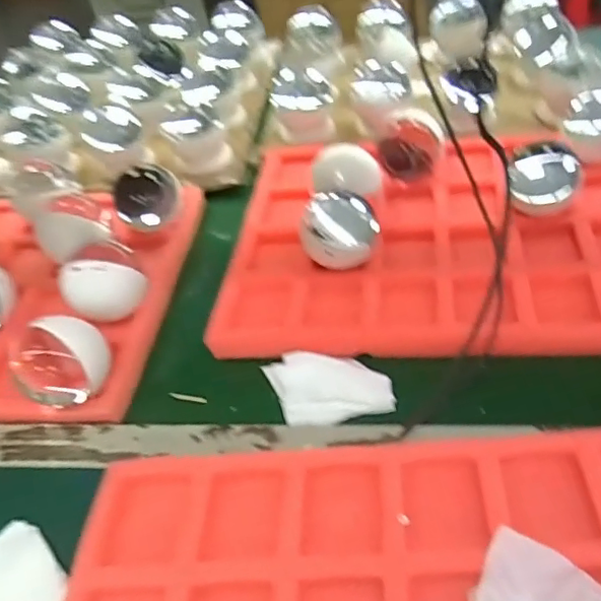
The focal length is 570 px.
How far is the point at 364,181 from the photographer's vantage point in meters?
0.598

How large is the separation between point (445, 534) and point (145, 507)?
0.209m

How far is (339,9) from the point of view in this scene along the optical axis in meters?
2.155

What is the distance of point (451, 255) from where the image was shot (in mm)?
565

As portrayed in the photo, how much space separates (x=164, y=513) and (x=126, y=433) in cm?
10.8

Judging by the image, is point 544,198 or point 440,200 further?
point 440,200

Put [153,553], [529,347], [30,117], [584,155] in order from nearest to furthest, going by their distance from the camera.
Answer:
[153,553]
[529,347]
[584,155]
[30,117]

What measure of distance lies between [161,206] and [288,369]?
0.882ft

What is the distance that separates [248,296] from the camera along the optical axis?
55.6cm

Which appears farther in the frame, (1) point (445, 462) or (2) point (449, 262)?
(2) point (449, 262)

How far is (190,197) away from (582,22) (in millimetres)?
2342

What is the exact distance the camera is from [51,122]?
31.12 inches

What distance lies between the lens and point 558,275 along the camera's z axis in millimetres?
514

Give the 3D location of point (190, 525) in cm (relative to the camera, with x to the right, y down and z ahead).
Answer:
(-7.5, 15.5, 39.5)

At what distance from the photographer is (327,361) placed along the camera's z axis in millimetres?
507

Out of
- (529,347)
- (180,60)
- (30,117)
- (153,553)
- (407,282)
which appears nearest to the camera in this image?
(153,553)

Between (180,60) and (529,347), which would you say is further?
(180,60)

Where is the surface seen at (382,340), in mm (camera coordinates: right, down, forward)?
(73, 36, 504)

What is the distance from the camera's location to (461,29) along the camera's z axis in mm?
840

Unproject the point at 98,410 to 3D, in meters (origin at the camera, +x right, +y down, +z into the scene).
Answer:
(-0.176, 0.098, 0.516)

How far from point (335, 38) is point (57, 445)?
70.4 cm

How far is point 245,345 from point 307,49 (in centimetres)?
49.8

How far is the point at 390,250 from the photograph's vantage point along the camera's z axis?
589 mm
